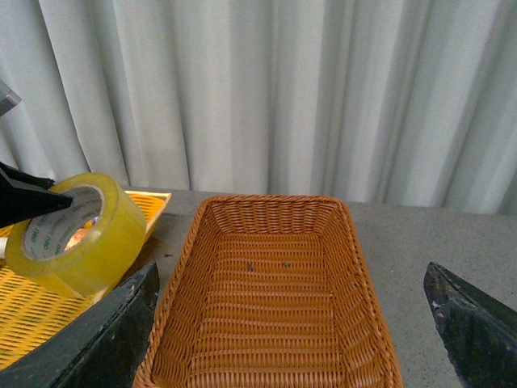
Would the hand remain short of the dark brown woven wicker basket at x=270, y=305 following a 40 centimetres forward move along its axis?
no
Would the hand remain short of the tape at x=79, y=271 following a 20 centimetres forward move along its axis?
no
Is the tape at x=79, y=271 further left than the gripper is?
yes
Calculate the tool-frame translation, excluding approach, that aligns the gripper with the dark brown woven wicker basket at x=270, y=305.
0.6 centimetres right, 25.5 centimetres down
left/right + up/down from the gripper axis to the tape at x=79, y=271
14.7 centimetres left, 10.3 centimetres down
